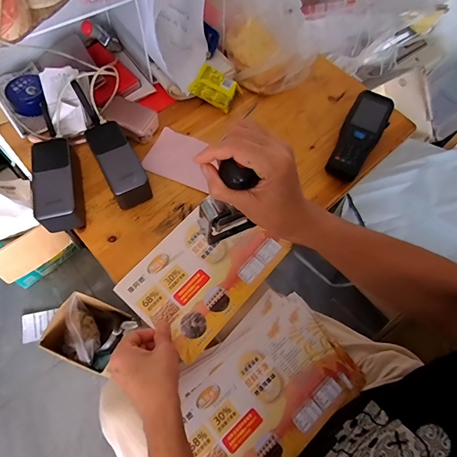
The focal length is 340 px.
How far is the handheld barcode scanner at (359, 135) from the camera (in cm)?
57.5
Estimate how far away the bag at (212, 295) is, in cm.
46.9
